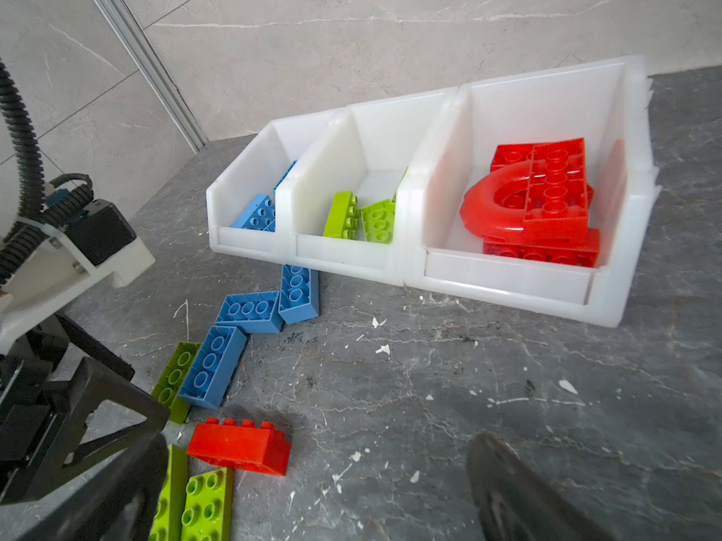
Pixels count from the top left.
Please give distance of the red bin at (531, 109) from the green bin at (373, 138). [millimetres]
approx 151 millimetres

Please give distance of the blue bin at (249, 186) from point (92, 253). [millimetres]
approx 232 millimetres

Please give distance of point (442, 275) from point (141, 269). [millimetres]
approx 206 millimetres

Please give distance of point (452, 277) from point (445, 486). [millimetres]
approx 117 millimetres

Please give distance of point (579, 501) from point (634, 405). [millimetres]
approx 58 millimetres

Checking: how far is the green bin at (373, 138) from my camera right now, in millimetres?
Roughly 360 millimetres from the viewpoint.

